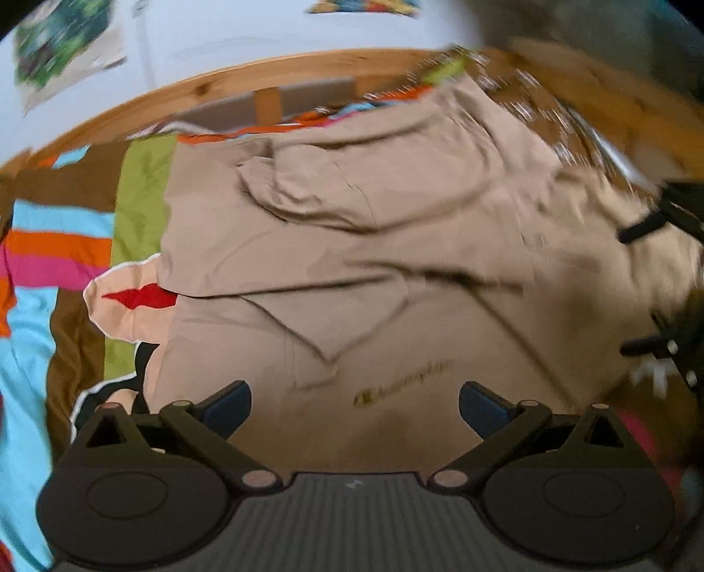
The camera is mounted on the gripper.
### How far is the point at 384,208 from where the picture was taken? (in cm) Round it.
Around 34 centimeters

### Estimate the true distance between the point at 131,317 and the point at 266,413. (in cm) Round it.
Around 19 centimeters

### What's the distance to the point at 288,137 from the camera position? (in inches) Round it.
Around 14 inches

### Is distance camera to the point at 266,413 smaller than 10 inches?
Yep

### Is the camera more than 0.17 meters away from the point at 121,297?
Yep

